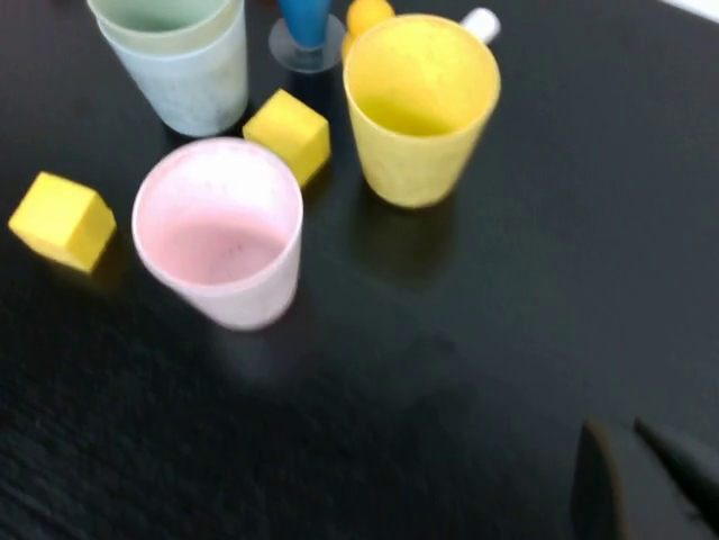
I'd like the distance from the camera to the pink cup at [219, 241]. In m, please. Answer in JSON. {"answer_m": 0.392}
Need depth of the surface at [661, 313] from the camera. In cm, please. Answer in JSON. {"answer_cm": 41.1}
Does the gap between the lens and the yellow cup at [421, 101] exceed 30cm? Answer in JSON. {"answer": true}
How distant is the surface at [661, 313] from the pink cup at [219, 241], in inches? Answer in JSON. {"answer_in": 10.5}
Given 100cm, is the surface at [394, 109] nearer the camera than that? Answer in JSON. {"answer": true}
